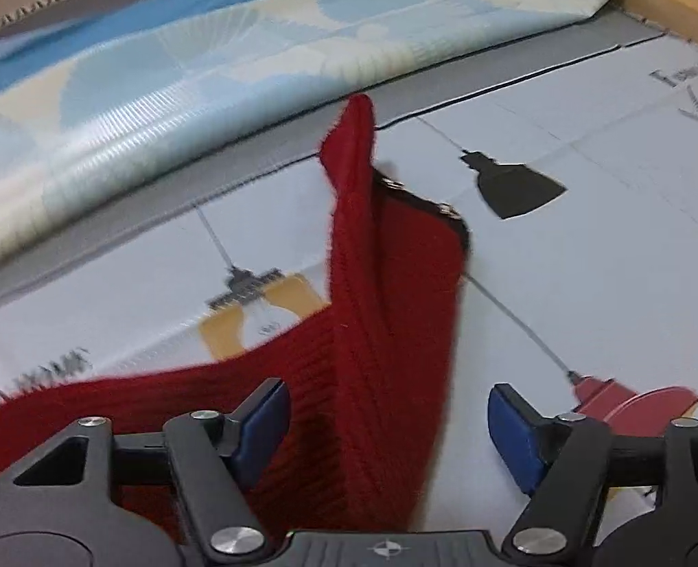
Camera-to-pixel <480, 241> range (inches)?

10.6

Is pixel <158, 129> at less than 7 inches from the camera? Return a boolean.

false

Say how far pixel <621, 409> is from pixel <480, 241>. (in inches)

4.6

How much distance separates the camera from pixel <620, 84> (inches)?

15.1

